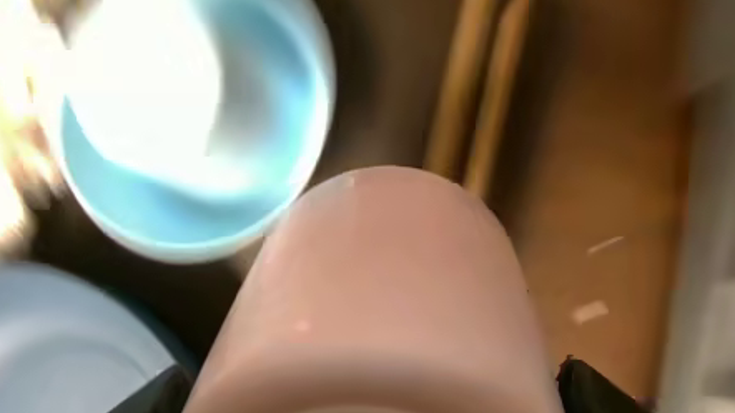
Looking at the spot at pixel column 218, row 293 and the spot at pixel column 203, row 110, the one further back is the spot at pixel column 218, row 293.
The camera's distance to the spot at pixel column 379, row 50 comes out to 10 inches.
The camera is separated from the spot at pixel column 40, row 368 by 11 inches.
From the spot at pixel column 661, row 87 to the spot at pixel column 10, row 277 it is 12 inches.
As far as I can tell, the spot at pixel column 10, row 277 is 9 inches from the camera.
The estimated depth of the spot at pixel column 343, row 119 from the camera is 10 inches.
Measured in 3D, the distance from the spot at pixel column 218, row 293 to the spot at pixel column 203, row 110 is 4 inches.
